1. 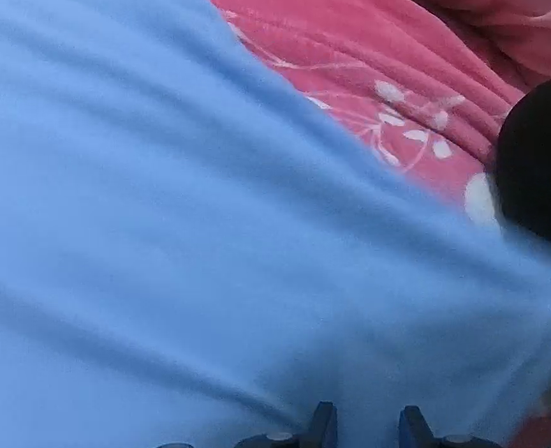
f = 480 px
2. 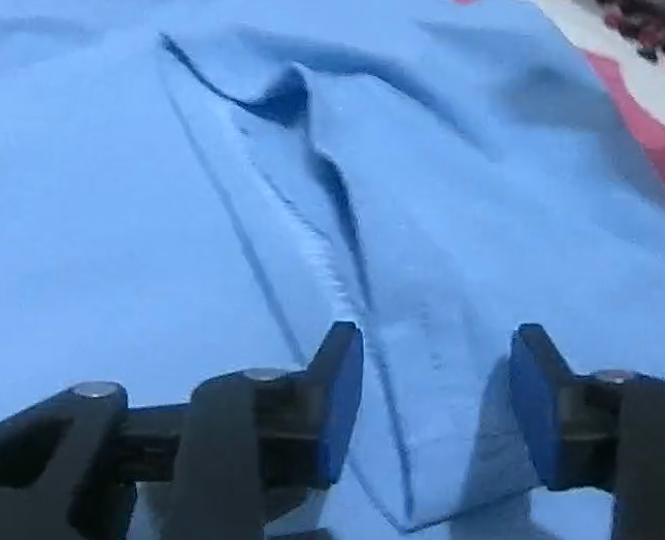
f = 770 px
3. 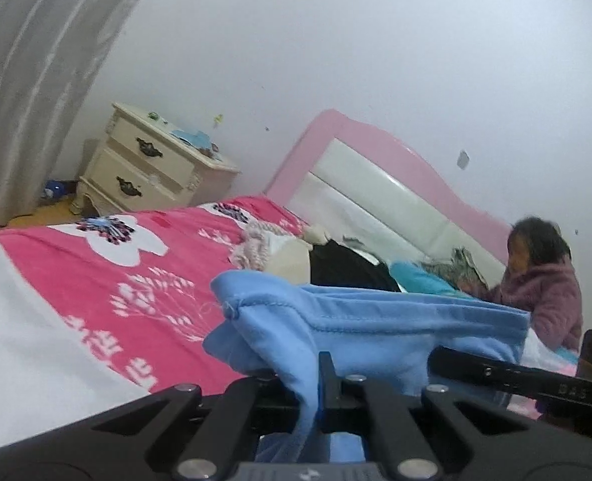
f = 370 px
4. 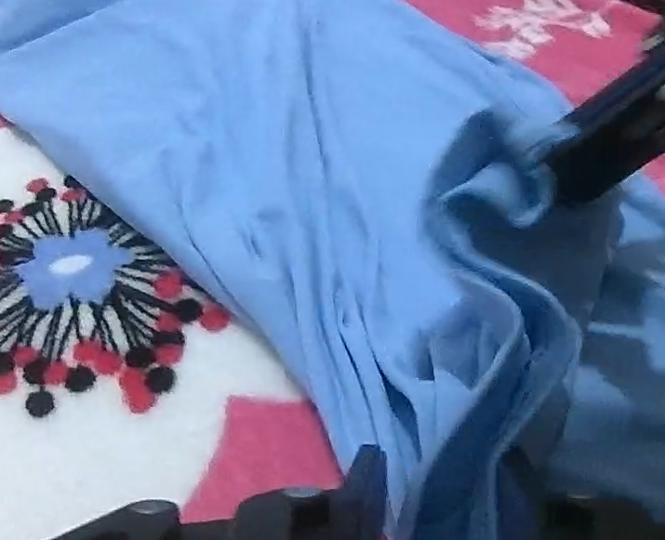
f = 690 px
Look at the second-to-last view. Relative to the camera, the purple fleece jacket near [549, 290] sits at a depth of 37 inches.
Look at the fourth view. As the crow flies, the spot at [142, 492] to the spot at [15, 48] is 11 inches.
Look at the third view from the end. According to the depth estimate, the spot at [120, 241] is 7 inches from the camera.
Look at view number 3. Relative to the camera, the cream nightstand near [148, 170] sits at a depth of 55 inches.
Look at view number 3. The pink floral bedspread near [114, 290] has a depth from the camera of 18 inches.
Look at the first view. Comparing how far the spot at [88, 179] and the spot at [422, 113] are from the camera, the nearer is the spot at [88, 179].
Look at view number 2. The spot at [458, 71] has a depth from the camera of 9 inches.
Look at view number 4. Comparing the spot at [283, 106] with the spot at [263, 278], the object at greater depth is the spot at [283, 106].
